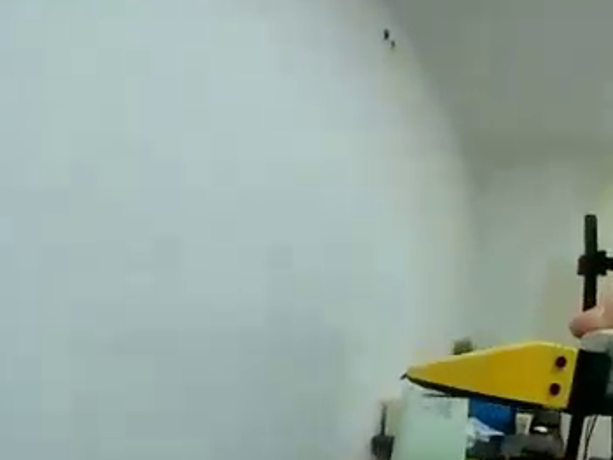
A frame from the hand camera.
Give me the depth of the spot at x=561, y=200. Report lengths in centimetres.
198.9 cm
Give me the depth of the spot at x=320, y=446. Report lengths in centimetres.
95.4 cm
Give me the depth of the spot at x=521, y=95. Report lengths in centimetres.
170.6 cm
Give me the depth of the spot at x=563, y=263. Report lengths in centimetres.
190.4 cm
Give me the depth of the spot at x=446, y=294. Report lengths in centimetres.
187.1 cm
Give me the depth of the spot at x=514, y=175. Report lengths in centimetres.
222.3 cm
